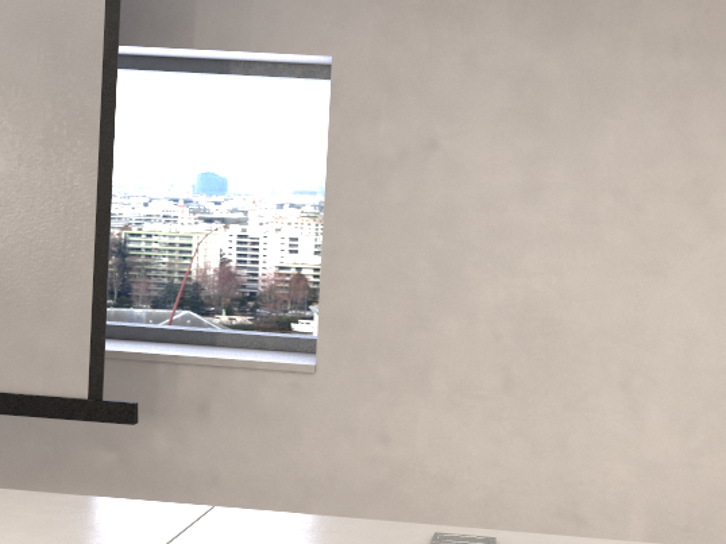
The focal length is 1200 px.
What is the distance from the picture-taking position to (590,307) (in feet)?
17.5

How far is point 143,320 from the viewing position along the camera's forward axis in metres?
6.19

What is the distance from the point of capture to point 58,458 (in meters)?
5.86

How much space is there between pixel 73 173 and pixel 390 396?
1.70 m

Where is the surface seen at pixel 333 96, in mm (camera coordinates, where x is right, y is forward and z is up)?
(-130, 5510, 804)

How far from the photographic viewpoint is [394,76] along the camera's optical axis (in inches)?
215

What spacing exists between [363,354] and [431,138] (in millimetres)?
1039

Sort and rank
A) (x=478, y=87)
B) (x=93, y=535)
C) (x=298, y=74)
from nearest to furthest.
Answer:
(x=93, y=535) → (x=478, y=87) → (x=298, y=74)

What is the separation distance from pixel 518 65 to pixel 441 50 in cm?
36

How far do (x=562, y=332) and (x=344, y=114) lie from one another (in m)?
1.41

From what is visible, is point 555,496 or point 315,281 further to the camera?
point 315,281

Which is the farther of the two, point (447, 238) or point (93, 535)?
point (447, 238)

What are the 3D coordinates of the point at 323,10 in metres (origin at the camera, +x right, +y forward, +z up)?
(-0.18, 5.50, 1.20)

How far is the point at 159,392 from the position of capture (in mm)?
5744

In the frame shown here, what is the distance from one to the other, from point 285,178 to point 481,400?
59.2 inches

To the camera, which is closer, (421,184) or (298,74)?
(421,184)

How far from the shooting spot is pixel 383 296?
5.52 m

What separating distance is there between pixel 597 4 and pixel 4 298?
2.85m

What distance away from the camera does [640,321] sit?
530 centimetres

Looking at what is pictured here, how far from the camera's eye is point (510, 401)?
5.43m

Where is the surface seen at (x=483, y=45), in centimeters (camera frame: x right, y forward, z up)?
(55, 537, 102)

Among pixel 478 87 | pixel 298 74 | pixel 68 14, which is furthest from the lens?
pixel 298 74

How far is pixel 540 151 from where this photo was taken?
5347 mm
